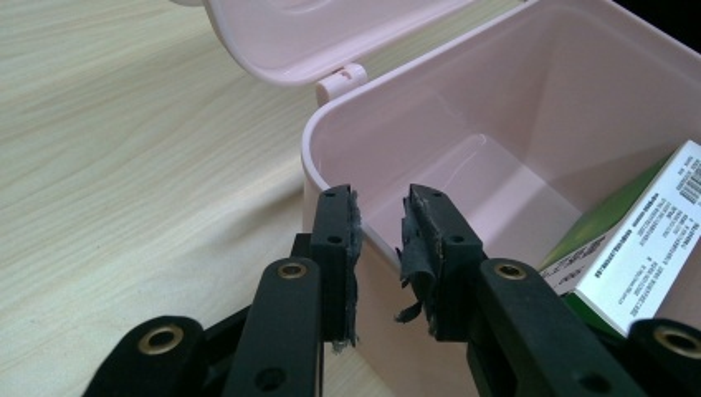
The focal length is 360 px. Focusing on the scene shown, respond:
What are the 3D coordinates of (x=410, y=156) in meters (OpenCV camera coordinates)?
(0.043, -0.029, 0.249)

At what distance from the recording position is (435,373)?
116 mm

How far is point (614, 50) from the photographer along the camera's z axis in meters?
0.211

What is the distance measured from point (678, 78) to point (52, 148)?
0.390 metres

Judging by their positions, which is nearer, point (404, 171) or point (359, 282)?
point (359, 282)

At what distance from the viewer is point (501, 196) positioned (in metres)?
0.282

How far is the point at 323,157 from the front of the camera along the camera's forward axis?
136 millimetres

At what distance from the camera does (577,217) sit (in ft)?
0.915

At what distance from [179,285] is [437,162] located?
202mm

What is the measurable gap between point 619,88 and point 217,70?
295 millimetres

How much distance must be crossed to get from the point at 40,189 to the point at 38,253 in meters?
0.046

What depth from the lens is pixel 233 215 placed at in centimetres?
23.9

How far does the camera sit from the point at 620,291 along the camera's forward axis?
0.144 metres

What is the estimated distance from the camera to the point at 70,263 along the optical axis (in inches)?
8.16

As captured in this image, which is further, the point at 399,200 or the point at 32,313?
the point at 399,200

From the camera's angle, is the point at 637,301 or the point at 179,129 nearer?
the point at 637,301

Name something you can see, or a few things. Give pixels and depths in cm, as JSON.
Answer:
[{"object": "box", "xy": [463, 108], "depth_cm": 24.5}, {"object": "carton", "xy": [653, 240], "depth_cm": 16.1}]

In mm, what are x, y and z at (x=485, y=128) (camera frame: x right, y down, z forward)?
(115, -58, 301)
